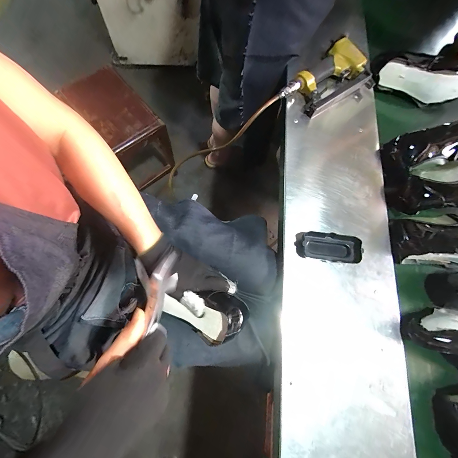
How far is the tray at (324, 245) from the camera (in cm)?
43.9
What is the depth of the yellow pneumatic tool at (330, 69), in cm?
52.5
